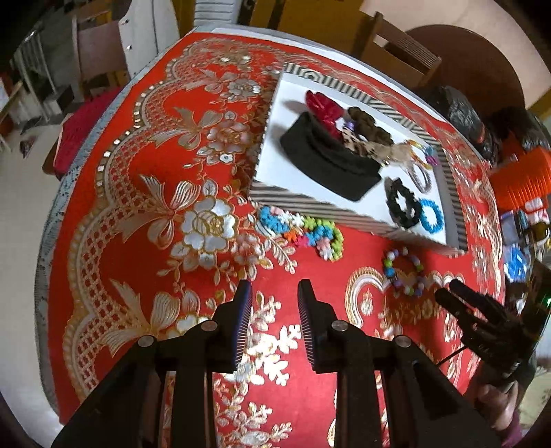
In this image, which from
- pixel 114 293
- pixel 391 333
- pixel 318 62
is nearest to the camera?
pixel 114 293

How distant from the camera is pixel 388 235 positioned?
8.38 inches

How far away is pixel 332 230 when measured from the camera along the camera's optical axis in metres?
0.196

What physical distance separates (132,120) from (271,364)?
30.2 centimetres

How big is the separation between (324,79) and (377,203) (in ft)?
0.670

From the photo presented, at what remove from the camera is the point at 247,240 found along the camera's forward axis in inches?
7.22

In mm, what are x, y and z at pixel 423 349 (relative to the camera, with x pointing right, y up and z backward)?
(195, -156, -197)

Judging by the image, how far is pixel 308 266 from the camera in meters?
0.191

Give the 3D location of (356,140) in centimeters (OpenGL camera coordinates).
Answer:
(9.9, 11.2, -23.0)

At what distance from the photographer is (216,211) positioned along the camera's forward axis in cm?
18.4

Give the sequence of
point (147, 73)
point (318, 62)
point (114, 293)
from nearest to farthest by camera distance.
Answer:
point (114, 293), point (147, 73), point (318, 62)

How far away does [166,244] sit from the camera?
16.3cm

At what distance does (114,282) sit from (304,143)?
0.212 meters

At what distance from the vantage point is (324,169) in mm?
195

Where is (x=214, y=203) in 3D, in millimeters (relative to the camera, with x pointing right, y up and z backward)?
(-56, 25, -185)

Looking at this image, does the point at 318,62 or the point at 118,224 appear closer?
the point at 118,224

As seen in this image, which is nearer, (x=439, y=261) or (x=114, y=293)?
(x=114, y=293)

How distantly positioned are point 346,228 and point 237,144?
147mm

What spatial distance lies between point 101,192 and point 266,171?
0.175m

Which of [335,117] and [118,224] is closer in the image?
[118,224]

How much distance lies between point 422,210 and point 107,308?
0.378 metres

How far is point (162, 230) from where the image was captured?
16.6 cm

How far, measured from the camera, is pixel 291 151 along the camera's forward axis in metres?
0.206
